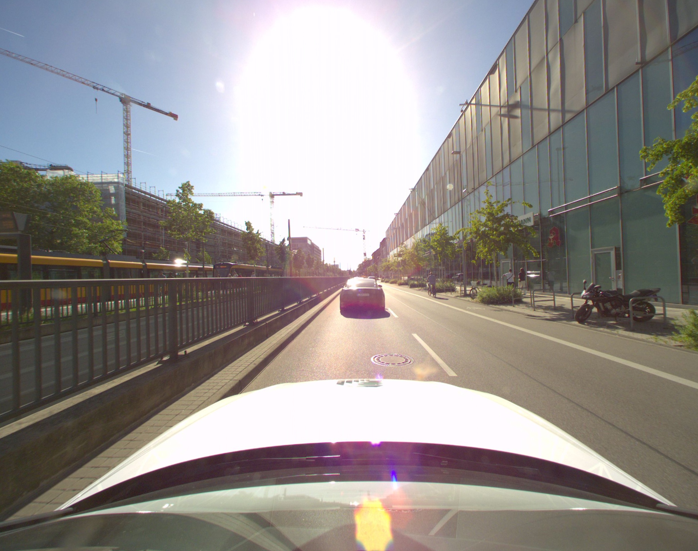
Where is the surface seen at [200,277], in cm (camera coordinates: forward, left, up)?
(408, 217, -3)

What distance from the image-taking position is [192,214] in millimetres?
14538

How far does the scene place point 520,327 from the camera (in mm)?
7717

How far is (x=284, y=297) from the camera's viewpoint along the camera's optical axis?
8518 mm

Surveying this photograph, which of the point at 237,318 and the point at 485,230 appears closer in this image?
the point at 237,318

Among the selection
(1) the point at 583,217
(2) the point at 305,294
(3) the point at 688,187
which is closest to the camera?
(3) the point at 688,187

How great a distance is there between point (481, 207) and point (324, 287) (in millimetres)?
10561

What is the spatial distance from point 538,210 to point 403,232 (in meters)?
48.3

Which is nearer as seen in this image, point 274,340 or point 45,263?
point 274,340

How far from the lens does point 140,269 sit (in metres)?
22.8

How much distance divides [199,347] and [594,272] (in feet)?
53.6

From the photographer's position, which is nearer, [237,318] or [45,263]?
[237,318]

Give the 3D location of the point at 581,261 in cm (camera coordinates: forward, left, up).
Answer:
(1350, -1164, 70)

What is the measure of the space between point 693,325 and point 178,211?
760 inches

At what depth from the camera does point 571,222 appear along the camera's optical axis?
14.0 metres

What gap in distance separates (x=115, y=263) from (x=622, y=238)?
29667mm

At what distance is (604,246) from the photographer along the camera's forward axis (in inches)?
479

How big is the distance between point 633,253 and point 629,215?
1578mm

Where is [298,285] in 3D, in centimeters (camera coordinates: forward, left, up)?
(1058, 193, -39)

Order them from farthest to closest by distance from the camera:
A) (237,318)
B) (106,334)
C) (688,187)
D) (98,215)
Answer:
1. (98,215)
2. (688,187)
3. (237,318)
4. (106,334)

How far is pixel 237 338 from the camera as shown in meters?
4.87

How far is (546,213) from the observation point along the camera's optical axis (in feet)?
52.0

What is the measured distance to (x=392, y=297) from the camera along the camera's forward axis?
18.7 m
